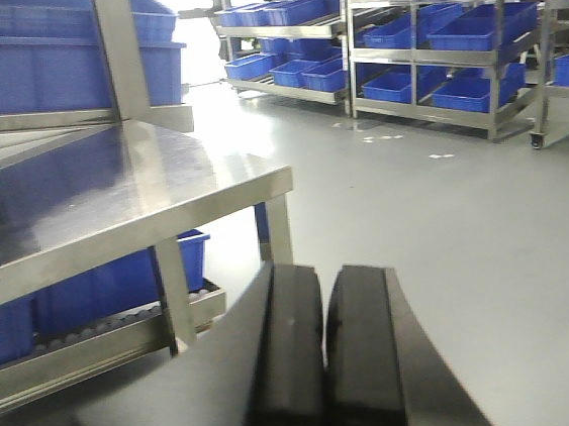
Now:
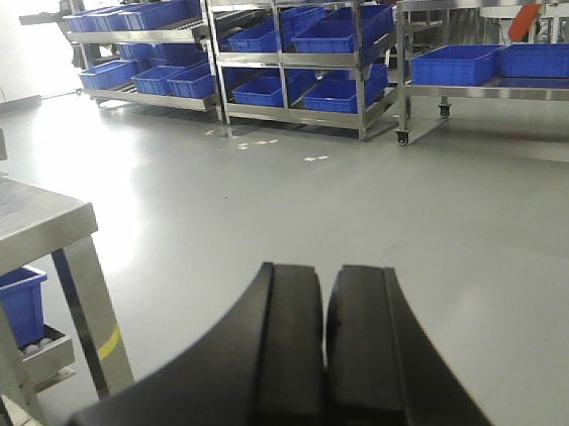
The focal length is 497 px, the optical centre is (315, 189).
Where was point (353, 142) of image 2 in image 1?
[481, 142]
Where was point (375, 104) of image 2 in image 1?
[508, 105]
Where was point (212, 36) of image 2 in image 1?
[348, 32]
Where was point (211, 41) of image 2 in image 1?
[347, 37]
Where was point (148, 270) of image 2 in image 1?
hidden
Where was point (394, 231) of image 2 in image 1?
[518, 235]
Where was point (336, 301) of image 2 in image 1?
on the gripper
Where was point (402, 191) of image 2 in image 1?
[532, 196]
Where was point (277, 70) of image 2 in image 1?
[408, 66]
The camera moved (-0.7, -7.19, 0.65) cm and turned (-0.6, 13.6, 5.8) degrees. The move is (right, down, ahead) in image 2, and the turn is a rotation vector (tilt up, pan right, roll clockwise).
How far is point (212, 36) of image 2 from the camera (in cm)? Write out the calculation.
In image 1: (348, 32)
Lens distortion: small
Corrected for the turn = (348, 32) rotated by (0.6, -13.6, -5.8) degrees = (212, 27)
Shift in y = 27 - 36 = -9 px, too small to triangulate
Depth ≈ 361.7 cm
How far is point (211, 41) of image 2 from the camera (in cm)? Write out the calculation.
In image 1: (347, 37)
Lens distortion: small
Corrected for the turn = (347, 37) rotated by (0.6, -13.6, -5.8) degrees = (212, 32)
Shift in y = 32 - 41 = -9 px, too small to triangulate
Depth ≈ 363.7 cm
